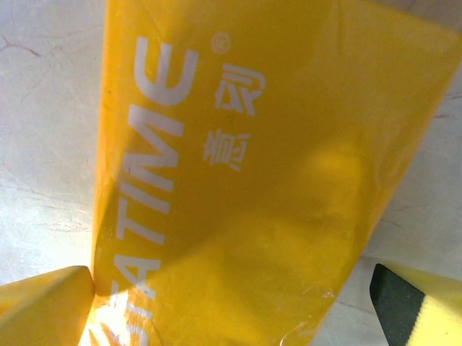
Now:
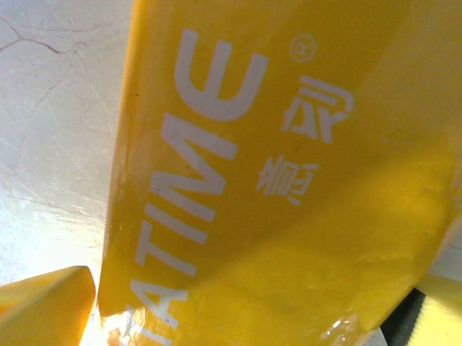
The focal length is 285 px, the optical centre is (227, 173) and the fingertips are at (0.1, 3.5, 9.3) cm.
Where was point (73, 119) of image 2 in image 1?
[53, 112]
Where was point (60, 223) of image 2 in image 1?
[43, 208]
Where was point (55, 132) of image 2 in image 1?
[37, 125]
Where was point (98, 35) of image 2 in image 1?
[71, 41]
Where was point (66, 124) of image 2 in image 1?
[46, 117]
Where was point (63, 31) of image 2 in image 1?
[43, 38]
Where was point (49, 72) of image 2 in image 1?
[32, 72]
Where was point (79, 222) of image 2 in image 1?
[60, 207]
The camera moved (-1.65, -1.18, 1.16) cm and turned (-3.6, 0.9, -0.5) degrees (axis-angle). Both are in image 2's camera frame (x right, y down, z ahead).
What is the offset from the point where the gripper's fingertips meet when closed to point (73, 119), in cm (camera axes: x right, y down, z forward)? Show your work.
Same point in image 1: (53, 112)
Lens distortion: small, but the shift is too small to rely on once the turn is undone
Depth ≈ 8.5 cm
Right of the camera = (x − centre x) × depth ÷ focal length = (73 − 227) × 8.5 ÷ 285 = -4.6 cm
Down from the camera = (y − centre y) × depth ÷ focal length = (119 − 173) × 8.5 ÷ 285 = -1.6 cm
From the fingertips = (right, down, depth) − fingertips = (-4.6, -1.6, 8.5) − (0.1, 3.5, 9.3) = (-4.7, -5.1, -0.8) cm
If I closed now, would that point be between the fingertips? no
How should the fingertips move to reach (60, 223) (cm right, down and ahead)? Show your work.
Same point in image 1: (43, 208)
Lens distortion: small
Without the rotation = (43, 208) rotated by (3.6, -0.9, 0.5) degrees = (37, 189)
Parallax in y = 189 − 223 = -34 px
Pixels from centre = 189 − 173 = 16 px
Depth = (focal length × move down − pixels from centre × move ahead) ÷ parallax = (285 × (-1.18) − 16 × 1.16) ÷ (-34) = (-336.3 − 18.56) ÷ (-34) = -354.86 ÷ (-34) = 10.4 cm
Right of the camera = (x − centre x) × depth ÷ focal length = (60 − 227) × 10.4 ÷ 285 = -6.1 cm
Down from the camera = (y − centre y) × depth ÷ focal length = (223 − 173) × 10.4 ÷ 285 = 1.8 cm
From the fingertips = (right, down, depth) − fingertips = (-6.1, 1.8, 10.4) − (0.1, 3.5, 9.3) = (-6.2, -1.7, 1.1) cm
If I closed now, would that point be between the fingertips? no
